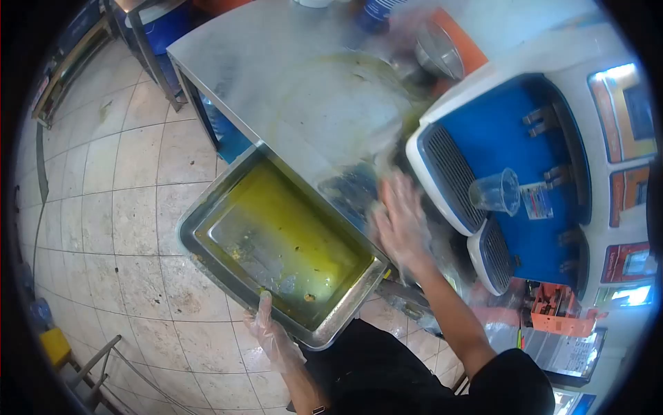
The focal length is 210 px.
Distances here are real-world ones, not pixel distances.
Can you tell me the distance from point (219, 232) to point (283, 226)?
13.0 centimetres

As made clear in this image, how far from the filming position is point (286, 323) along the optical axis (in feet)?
1.247

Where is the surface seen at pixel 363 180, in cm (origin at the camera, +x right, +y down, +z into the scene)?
(4.6, -5.2, 39.9)

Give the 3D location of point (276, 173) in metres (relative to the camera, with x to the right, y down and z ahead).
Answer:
(-0.128, -0.070, 0.417)

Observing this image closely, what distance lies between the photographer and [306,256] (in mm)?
428

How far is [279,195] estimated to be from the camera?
0.414 m

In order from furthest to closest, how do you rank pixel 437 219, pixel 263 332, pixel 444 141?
1. pixel 437 219
2. pixel 444 141
3. pixel 263 332

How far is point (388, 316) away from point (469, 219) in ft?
3.724

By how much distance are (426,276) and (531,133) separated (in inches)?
12.30

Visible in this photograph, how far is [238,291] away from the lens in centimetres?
34.9

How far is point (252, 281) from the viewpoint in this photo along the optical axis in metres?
0.374

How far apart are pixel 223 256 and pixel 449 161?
477 mm

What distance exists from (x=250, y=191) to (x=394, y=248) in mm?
294

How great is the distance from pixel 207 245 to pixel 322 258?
23.7 centimetres

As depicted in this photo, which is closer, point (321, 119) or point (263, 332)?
point (263, 332)

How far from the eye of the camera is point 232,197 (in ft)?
1.253

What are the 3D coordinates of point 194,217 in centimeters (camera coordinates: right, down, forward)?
(-25.6, 1.7, 31.2)

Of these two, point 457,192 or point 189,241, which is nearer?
point 189,241

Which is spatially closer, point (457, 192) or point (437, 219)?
point (457, 192)

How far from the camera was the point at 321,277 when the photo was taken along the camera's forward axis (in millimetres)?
436

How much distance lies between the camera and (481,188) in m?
0.391

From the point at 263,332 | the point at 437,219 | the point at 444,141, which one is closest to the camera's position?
the point at 263,332

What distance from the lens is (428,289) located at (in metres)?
0.350
